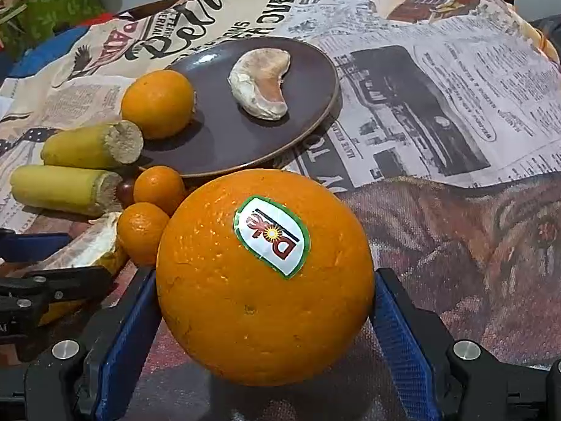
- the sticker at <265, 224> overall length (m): 0.020
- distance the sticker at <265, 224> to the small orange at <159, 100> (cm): 22.4
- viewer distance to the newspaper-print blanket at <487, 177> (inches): 9.2
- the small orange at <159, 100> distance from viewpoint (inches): 11.3
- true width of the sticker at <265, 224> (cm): 1.4
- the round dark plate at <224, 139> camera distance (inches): 11.7
